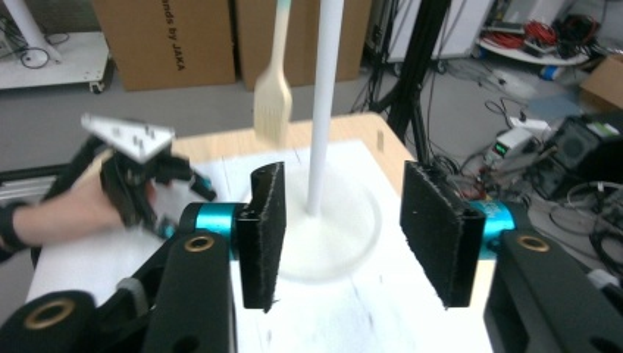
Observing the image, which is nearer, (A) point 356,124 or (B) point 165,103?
(A) point 356,124

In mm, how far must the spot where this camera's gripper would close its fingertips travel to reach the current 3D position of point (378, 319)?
317

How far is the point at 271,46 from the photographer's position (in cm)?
173.3

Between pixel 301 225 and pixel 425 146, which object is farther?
pixel 425 146

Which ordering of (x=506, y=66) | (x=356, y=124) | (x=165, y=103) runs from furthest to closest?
1. (x=506, y=66)
2. (x=165, y=103)
3. (x=356, y=124)

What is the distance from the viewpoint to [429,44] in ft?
3.964

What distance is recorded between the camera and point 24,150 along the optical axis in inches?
56.20

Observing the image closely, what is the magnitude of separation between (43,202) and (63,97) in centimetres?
171.2

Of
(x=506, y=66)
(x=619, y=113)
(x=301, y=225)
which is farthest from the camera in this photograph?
(x=506, y=66)

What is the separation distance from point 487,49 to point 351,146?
225.4 cm

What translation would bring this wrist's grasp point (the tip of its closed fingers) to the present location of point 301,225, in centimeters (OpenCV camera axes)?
(-2.2, 6.3, 33.7)

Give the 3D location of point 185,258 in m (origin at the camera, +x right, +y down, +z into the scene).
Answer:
(-0.025, 0.016, 0.063)

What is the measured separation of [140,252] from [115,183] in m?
0.105

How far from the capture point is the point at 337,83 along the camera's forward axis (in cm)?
205.9

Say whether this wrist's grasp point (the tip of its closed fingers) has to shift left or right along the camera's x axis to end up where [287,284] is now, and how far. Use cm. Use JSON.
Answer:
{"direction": "left", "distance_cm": 3.8}

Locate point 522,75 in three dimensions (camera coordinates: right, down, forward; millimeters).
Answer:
(1523, -723, 2285)

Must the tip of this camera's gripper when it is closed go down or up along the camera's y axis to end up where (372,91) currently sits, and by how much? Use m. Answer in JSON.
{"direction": "up", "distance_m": 0.347}

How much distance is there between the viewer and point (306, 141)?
61.4 cm

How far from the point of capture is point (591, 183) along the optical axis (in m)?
1.280

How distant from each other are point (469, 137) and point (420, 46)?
74.6cm

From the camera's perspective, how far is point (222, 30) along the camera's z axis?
1708 millimetres

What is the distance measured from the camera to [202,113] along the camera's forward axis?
1707mm

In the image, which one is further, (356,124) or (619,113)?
(619,113)

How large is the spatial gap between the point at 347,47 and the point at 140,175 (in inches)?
68.73

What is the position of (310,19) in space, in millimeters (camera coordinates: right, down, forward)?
(-2, -829, 1691)

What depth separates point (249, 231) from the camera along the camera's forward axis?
7.2 centimetres

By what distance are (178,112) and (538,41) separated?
2.438 m
